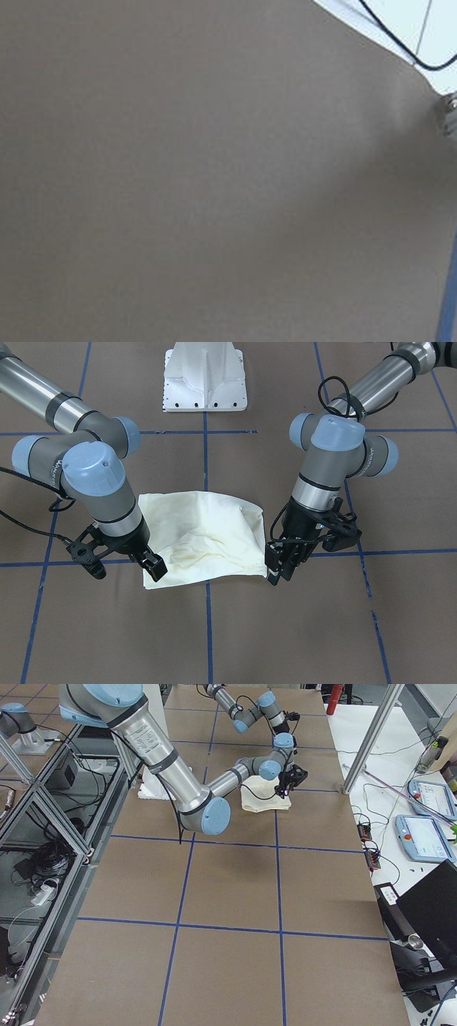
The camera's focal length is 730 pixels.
farther from viewpoint the point at (194, 292) vs the point at (446, 40): The point at (446, 40).
the point at (208, 6) to the point at (312, 153) dist: 9 cm.
depth to the point at (390, 295): 37 cm.
